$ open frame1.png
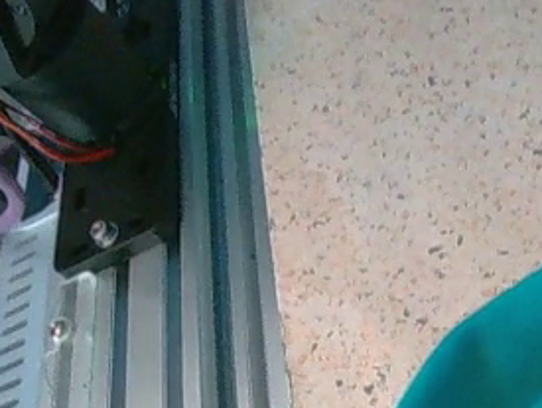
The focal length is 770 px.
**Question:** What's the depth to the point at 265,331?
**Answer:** Roughly 30.8 cm.

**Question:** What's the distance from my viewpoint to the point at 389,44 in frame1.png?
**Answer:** Roughly 36.2 cm.

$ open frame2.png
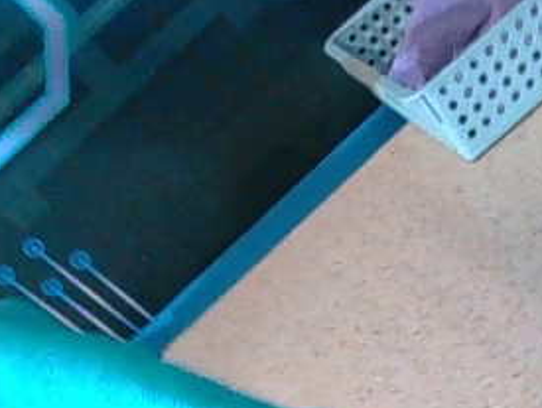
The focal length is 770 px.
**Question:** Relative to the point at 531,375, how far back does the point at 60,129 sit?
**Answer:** Roughly 26.8 cm.

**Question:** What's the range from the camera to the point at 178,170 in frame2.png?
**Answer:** Roughly 74.4 cm.

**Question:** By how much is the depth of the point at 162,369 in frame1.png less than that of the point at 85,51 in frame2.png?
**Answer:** 35.9 cm.

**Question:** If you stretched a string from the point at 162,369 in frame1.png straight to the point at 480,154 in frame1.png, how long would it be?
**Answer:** Roughly 15.8 cm.

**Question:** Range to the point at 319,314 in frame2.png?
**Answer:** Roughly 60.0 cm.

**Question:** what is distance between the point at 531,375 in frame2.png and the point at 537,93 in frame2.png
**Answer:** Roughly 25.4 cm.

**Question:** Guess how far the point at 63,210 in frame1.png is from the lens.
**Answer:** Roughly 41.0 cm.

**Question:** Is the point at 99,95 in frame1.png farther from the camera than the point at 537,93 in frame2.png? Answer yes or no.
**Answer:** No.

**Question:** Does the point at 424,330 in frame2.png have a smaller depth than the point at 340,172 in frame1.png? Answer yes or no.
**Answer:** No.

